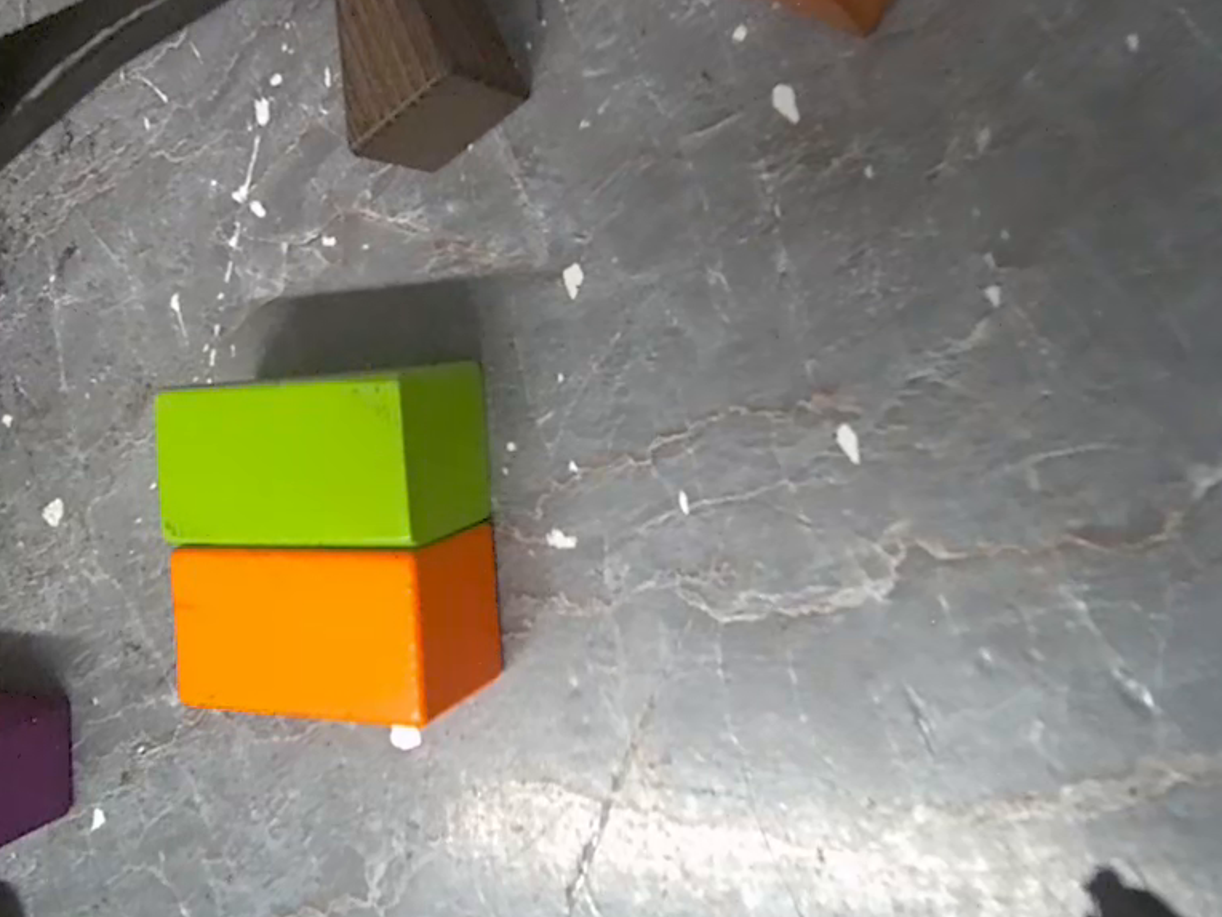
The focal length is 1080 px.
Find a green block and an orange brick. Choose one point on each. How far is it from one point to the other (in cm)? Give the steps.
Green block: at (317, 461), depth ≈ 19.9 cm
Orange brick: at (306, 634), depth ≈ 20.0 cm
Difference across the image ≈ 3.0 cm
Depth difference = 20.0 - 19.9 = 0.1 cm
Total distance = √(difference across the image² + depth difference²) = √(3.0² + 0.1²) = 3.0 cm
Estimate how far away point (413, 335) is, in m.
0.23
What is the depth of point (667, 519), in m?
0.20
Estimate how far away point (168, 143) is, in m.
0.25
